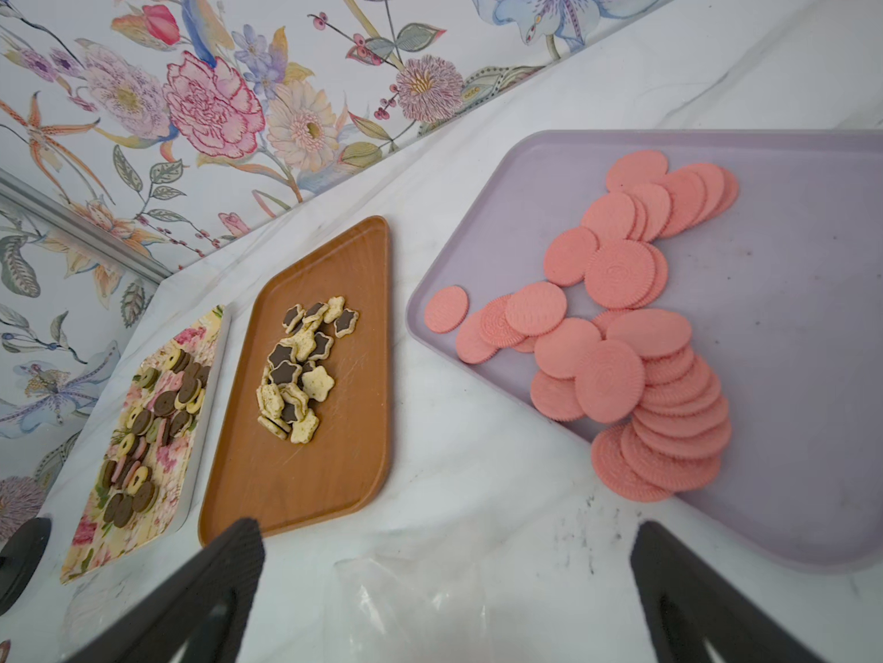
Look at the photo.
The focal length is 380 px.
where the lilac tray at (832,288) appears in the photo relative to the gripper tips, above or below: Above.
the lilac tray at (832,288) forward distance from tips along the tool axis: 126 mm.
